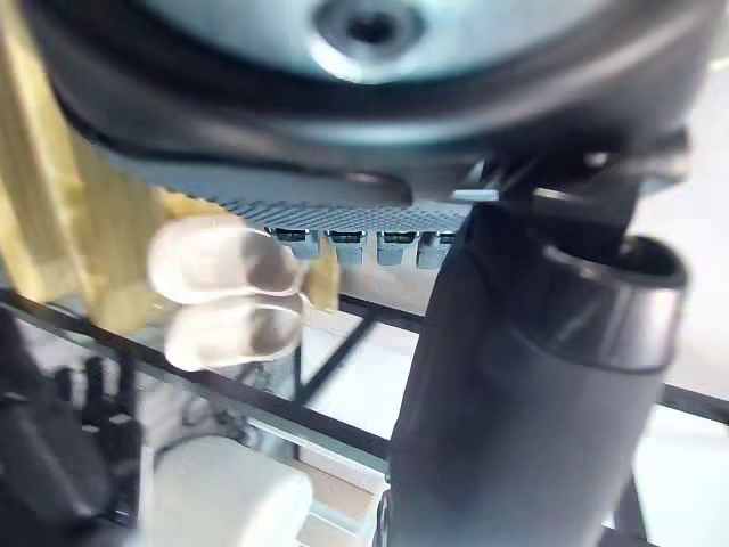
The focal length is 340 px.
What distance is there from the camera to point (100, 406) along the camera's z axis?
22.7 centimetres

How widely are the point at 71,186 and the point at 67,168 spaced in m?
0.02

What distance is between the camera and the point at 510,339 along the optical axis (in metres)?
0.05

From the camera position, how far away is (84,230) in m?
0.39

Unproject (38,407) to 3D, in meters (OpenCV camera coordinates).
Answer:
(-0.162, 0.056, 0.157)

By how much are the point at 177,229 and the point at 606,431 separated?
0.36 meters

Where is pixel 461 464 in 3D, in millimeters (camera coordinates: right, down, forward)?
(15, 32, 61)

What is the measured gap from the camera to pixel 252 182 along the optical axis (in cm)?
5.4

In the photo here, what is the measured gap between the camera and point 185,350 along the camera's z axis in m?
0.34

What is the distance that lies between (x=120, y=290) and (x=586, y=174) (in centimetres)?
53.5

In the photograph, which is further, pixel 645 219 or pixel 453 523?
pixel 645 219

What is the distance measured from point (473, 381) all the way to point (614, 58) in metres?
0.05

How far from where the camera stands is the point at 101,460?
0.596 feet

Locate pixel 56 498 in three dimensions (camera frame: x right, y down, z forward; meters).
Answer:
(-0.152, 0.099, 0.154)

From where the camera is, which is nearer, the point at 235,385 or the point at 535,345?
the point at 535,345

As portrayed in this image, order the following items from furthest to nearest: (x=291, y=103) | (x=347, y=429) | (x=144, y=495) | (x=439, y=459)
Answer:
(x=347, y=429), (x=144, y=495), (x=439, y=459), (x=291, y=103)

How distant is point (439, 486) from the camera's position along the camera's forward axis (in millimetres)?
66

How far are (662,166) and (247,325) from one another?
1.372 ft

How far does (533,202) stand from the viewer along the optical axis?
0.157 feet

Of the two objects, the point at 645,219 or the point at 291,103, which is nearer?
the point at 291,103

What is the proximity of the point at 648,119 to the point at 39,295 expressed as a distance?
2.366 ft

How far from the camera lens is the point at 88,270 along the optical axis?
405mm

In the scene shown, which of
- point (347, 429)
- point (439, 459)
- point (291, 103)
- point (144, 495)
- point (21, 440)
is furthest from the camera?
point (347, 429)
